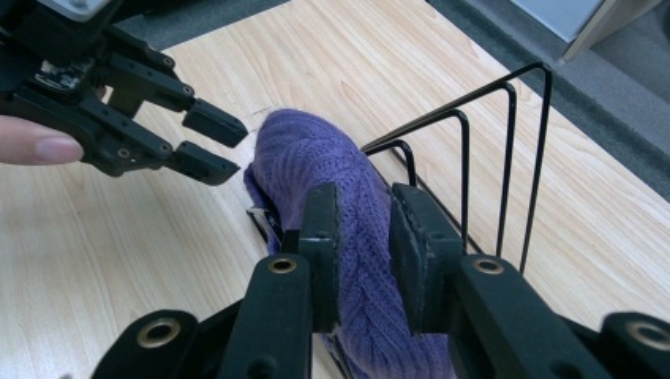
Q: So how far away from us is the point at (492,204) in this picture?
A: 0.328 m
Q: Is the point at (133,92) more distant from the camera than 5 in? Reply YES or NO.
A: YES
